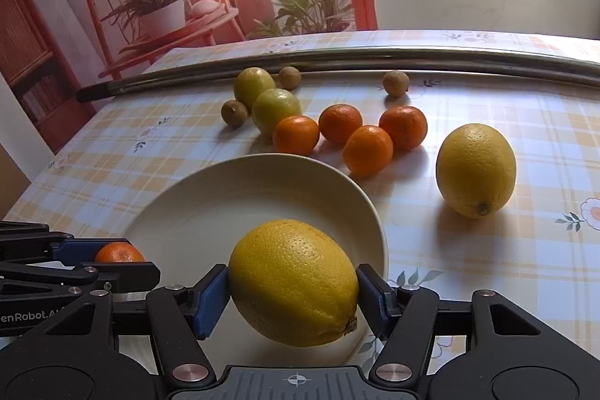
required jaw opening for the large lemon @ (293, 283): 4.7 centimetres
distant one of the large lemon @ (293, 283), the orange @ (119, 253): the orange
